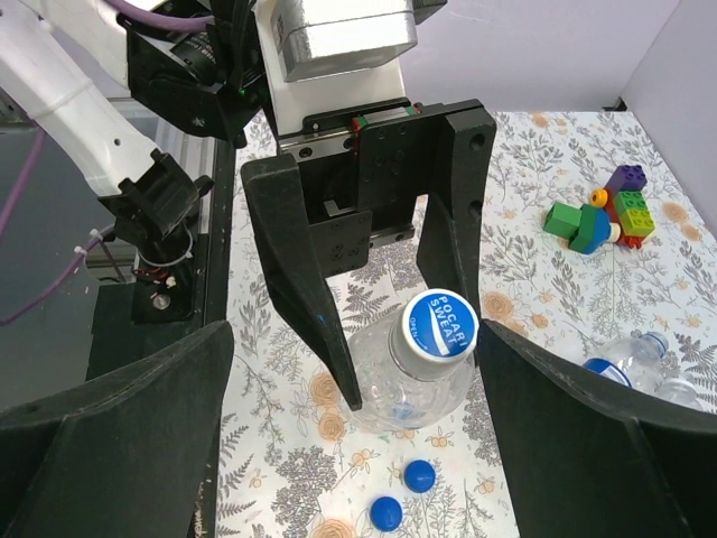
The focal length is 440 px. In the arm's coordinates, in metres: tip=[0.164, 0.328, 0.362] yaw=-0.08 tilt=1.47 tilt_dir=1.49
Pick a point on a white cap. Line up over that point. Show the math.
White cap: at (434, 335)
Where the gripper would land: (344, 396)
Offset right in the image ≈ 0.029 m
Offset up in the image ≈ 0.003 m
Image right, in the arm's axes = (cos(yaw), sin(yaw)) = (cos(-0.08), sin(-0.08)) = (0.997, -0.080)
Image up, in the arm's axes = (-sin(yaw), cos(yaw)) = (0.080, 0.997)
Move = offset right × image right + offset up × image up = 0.029 × (0.997, -0.080) + 0.003 × (0.080, 0.997) = (0.029, 0.001) m
Target = tip + move = (0.164, 0.328) + (0.029, 0.001) = (0.193, 0.329) m
Distance to move = √(0.029² + 0.001²) = 0.029 m
Lined up already (within 0.02 m)? 0.029 ≥ 0.02, so no
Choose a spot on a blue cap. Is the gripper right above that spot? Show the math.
Blue cap: at (387, 515)
Where the gripper would land: (344, 396)
Offset right in the image ≈ 0.055 m
Offset up in the image ≈ -0.023 m
Image right, in the arm's axes = (cos(yaw), sin(yaw)) = (cos(-0.08), sin(-0.08)) = (0.997, -0.080)
Image up, in the arm's axes = (-sin(yaw), cos(yaw)) = (0.080, 0.997)
Move = offset right × image right + offset up × image up = 0.055 × (0.997, -0.080) + (-0.023) × (0.080, 0.997) = (0.053, -0.027) m
Target = tip + move = (0.164, 0.328) + (0.053, -0.027) = (0.217, 0.301) m
Distance to move = √(0.053² + (-0.027)²) = 0.059 m
Lined up (within 0.02 m)? 0.059 ≥ 0.02, so no
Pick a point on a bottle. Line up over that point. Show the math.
Bottle: at (415, 364)
Where the gripper would land: (344, 396)
Offset right in the image ≈ 0.024 m
Offset up in the image ≈ -0.003 m
Image right, in the arm's axes = (cos(yaw), sin(yaw)) = (cos(-0.08), sin(-0.08)) = (0.997, -0.080)
Image up, in the arm's axes = (-sin(yaw), cos(yaw)) = (0.080, 0.997)
Move = offset right × image right + offset up × image up = 0.024 × (0.997, -0.080) + (-0.003) × (0.080, 0.997) = (0.024, -0.005) m
Target = tip + move = (0.164, 0.328) + (0.024, -0.005) = (0.188, 0.323) m
Distance to move = √(0.024² + (-0.005)²) = 0.025 m
Lined up already (within 0.02 m)? 0.025 ≥ 0.02, so no
